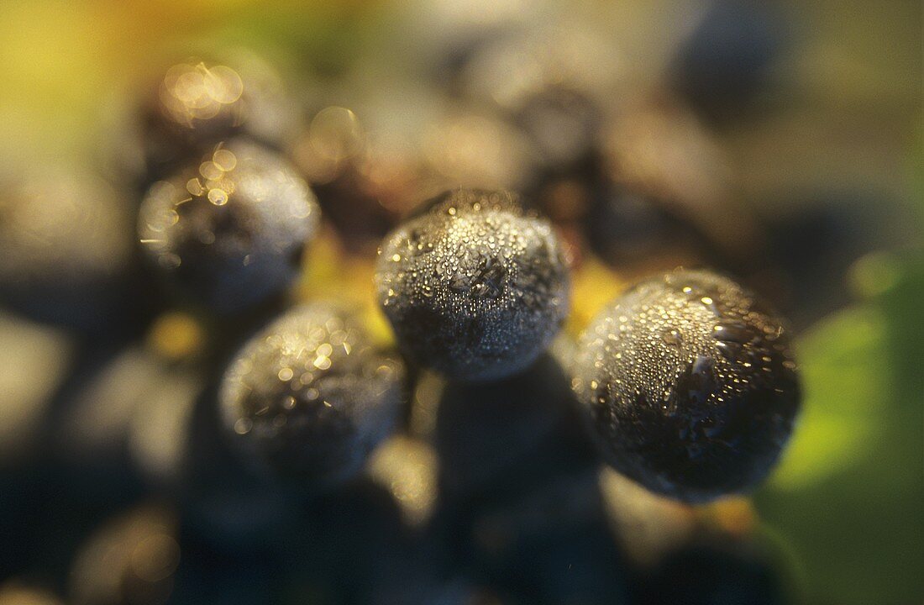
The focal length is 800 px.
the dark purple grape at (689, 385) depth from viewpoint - 0.047 meters.
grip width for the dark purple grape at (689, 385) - 0.014 meters.
